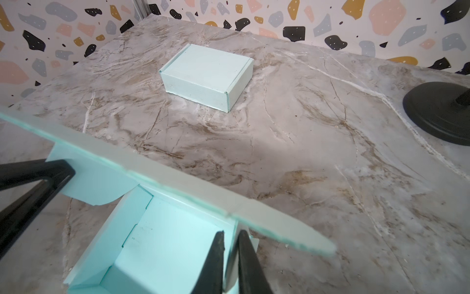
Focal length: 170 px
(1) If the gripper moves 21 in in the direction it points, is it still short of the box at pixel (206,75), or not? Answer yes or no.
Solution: no
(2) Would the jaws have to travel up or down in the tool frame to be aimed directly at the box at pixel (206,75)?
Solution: up
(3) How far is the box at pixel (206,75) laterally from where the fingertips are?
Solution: left 1.6 in
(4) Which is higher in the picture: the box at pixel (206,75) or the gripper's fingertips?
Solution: the box at pixel (206,75)
